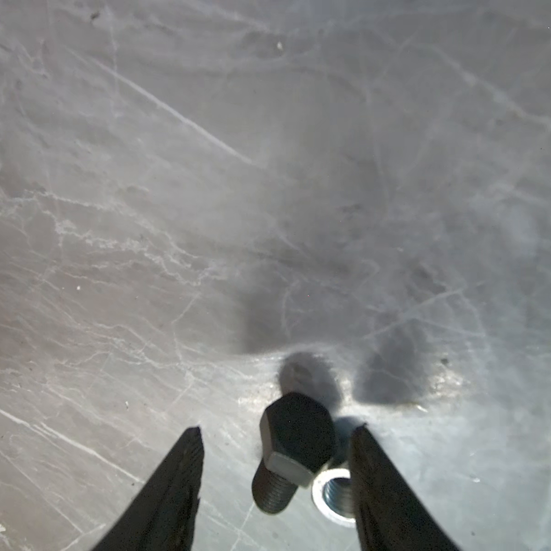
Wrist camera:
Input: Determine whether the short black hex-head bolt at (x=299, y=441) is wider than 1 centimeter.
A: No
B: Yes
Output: B: Yes
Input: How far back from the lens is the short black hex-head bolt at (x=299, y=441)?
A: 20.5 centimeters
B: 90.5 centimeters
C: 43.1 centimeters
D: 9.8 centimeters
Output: D: 9.8 centimeters
